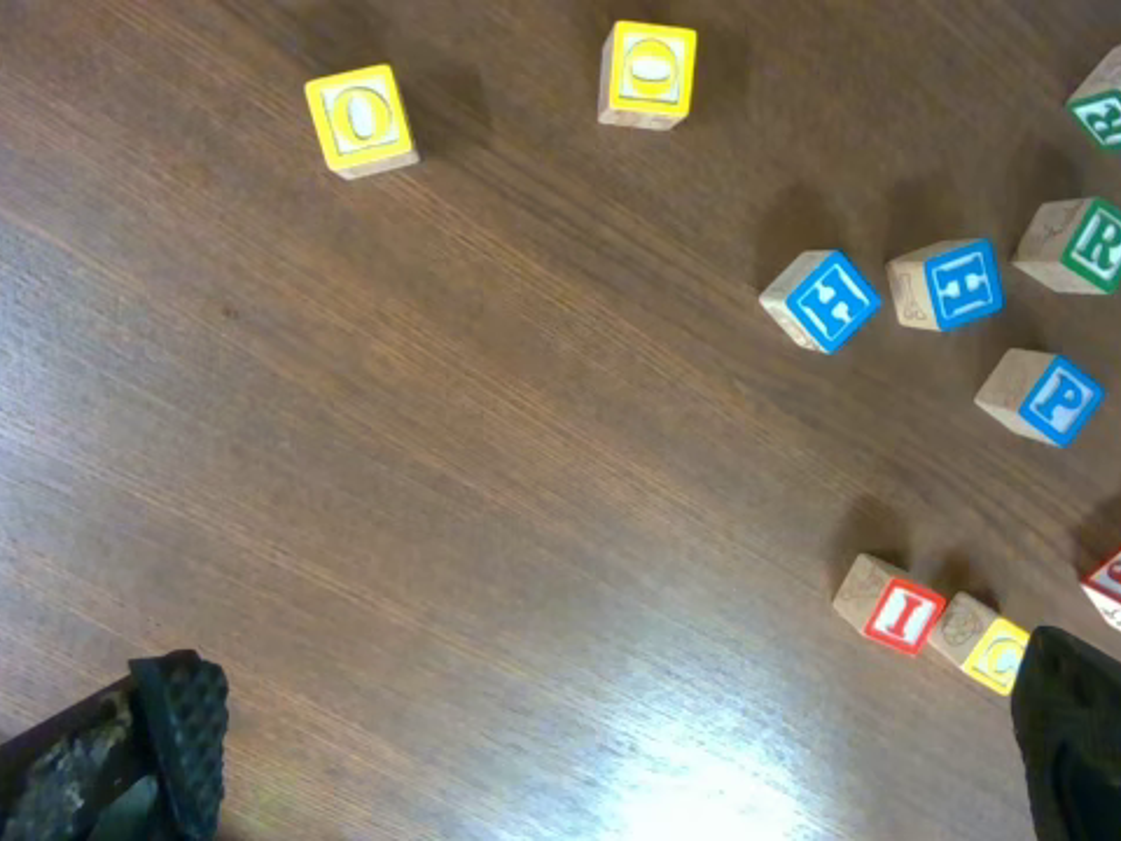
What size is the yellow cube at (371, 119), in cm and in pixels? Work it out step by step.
True span ~ 3.1 cm
Opposite edges: (317, 135), (402, 110)
Apparent span = sqrt((402 - 317)**2 + (135 - 110)**2) = 89 px
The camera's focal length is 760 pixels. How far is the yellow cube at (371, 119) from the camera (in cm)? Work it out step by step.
Distance = focal length * true span / apparent span = 760 * 3.1 / 89 = 26.5 cm
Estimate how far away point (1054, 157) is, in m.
0.332
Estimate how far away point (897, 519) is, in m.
0.355
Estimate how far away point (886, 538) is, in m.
0.356
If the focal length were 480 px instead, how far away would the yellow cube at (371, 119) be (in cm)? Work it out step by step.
Distance = focal length * true span / apparent span = 480 * 3.1 / 89 = 16.7 cm
